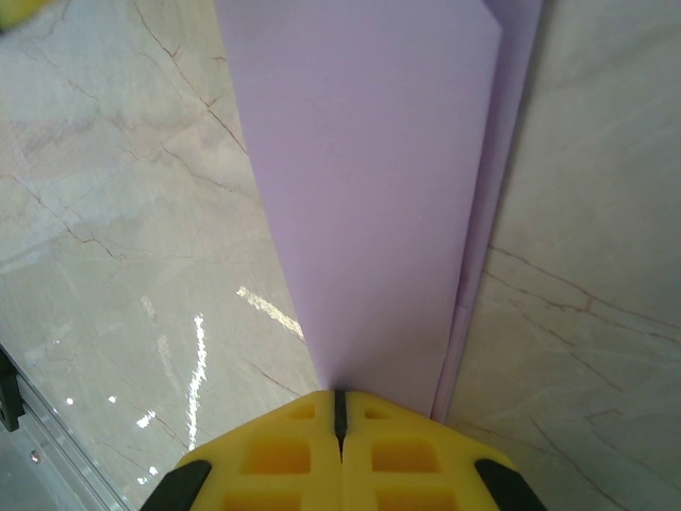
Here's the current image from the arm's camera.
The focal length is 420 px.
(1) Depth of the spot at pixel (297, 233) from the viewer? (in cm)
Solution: roughly 8.6 cm
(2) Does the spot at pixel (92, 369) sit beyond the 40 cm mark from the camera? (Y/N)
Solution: N
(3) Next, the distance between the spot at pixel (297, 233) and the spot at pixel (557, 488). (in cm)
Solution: roughly 6.5 cm
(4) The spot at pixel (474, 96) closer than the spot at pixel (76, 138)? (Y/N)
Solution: Y
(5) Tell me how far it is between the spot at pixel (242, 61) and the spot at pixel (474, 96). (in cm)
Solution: roughly 4.6 cm
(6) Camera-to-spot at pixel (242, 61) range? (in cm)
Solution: roughly 8.0 cm
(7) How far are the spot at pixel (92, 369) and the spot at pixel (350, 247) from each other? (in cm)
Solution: roughly 16.6 cm
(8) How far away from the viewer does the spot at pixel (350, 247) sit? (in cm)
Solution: roughly 7.8 cm
